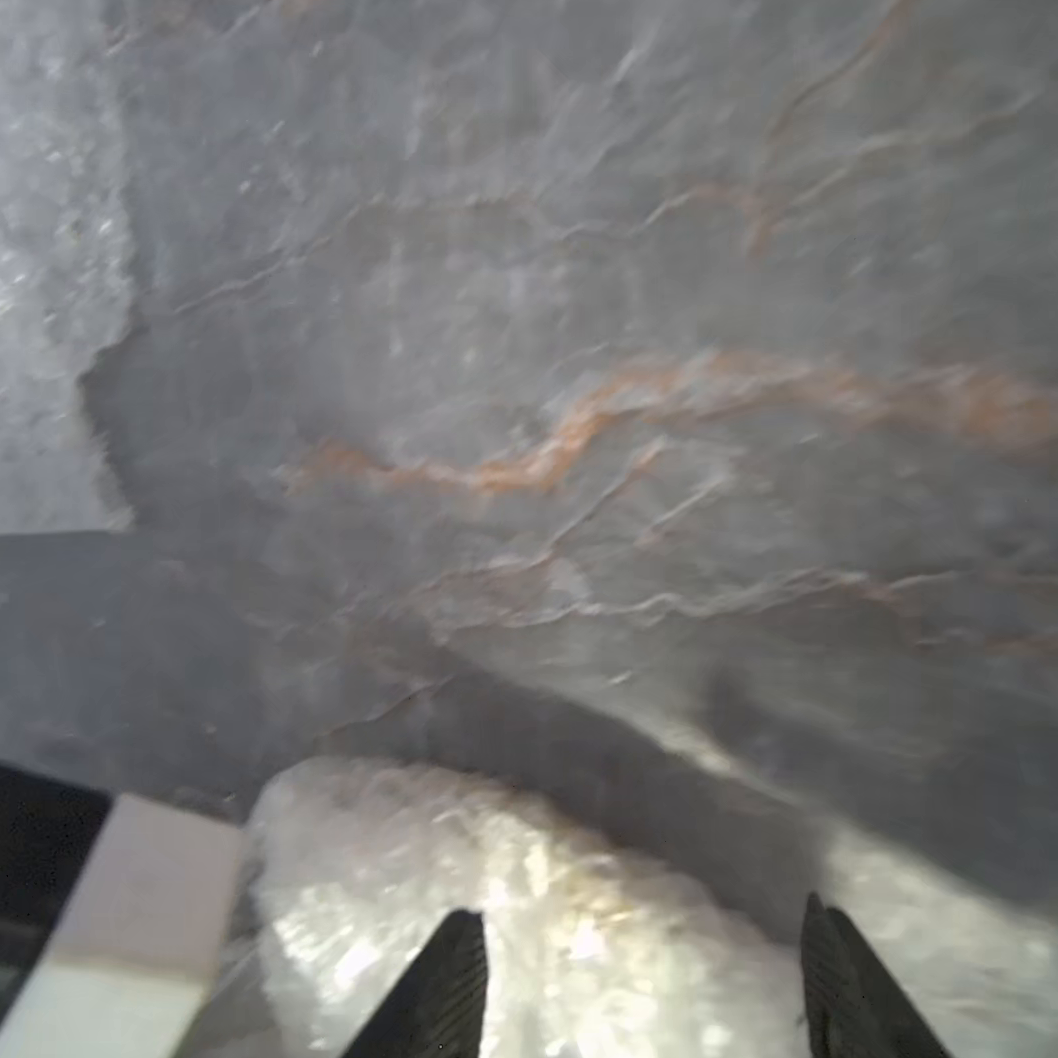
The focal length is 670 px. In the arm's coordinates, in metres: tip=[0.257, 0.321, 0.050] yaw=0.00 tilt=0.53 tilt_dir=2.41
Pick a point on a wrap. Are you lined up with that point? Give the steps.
Wrap: at (643, 917)
Going straight down, the gripper lands at: (712, 836)
Gap right in the image ≈ -0.010 m
Gap up in the image ≈ -0.012 m
Image right, in the arm's axes = (cos(yaw), sin(yaw)) = (cos(0.00), sin(0.00)) = (1.000, 0.000)
Image up, in the arm's axes = (-sin(yaw), cos(yaw)) = (0.000, 1.000)
Move = gap right × image right + gap up × image up = -0.010 × (1.000, 0.000) + (-0.012) × (0.000, 1.000) = (-0.010, -0.012) m
Goal = tip + move = (0.257, 0.321) + (-0.010, -0.012) = (0.247, 0.309) m
Length of the move = √((-0.010)² + (-0.012)²) = 0.016 m
Lined up (within 0.02 m)? 0.016 < 0.02, so yes
